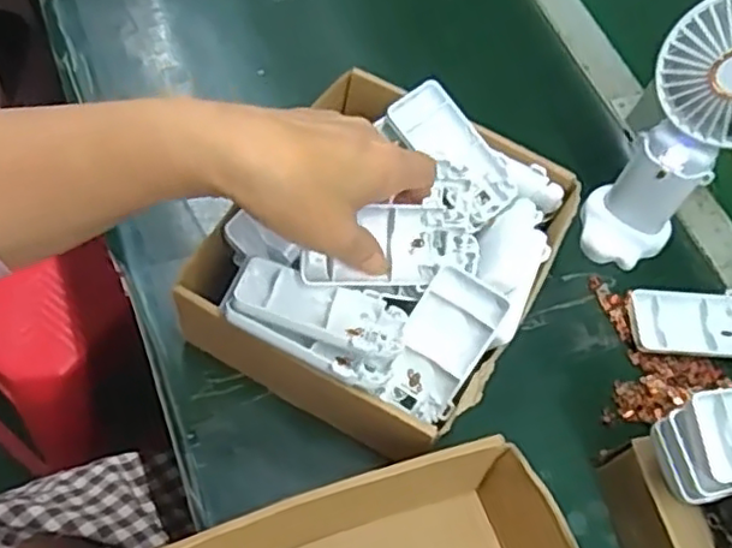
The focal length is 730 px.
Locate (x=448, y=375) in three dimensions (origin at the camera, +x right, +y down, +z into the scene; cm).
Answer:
(4.7, 5.9, 42.4)

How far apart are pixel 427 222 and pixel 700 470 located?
0.629 ft

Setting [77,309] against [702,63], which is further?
[77,309]

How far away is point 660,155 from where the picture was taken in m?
0.494

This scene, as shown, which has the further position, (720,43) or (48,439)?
(48,439)

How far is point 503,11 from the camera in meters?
0.672

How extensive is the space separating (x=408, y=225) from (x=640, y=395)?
7.89 inches

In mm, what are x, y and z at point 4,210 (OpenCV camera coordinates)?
(-167, -29, 328)

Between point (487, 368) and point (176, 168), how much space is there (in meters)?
0.202

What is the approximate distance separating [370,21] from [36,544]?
0.499m

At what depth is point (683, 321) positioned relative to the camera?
51.0 cm

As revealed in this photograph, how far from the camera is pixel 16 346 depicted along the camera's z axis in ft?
2.465

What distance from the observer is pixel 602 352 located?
507 millimetres

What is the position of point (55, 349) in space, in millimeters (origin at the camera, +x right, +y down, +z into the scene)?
(-326, 79, 745)

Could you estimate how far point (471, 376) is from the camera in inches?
16.12

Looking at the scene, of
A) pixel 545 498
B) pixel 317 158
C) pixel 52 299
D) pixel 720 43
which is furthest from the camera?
pixel 52 299

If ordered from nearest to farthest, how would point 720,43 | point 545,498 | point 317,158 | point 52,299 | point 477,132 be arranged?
point 317,158 → point 545,498 → point 720,43 → point 477,132 → point 52,299

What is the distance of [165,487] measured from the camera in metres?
0.541

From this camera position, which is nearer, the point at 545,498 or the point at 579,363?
the point at 545,498

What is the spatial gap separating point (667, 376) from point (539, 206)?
0.468ft

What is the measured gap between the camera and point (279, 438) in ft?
1.478

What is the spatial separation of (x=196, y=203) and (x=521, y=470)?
28.9 centimetres

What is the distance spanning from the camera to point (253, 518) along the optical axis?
0.351m
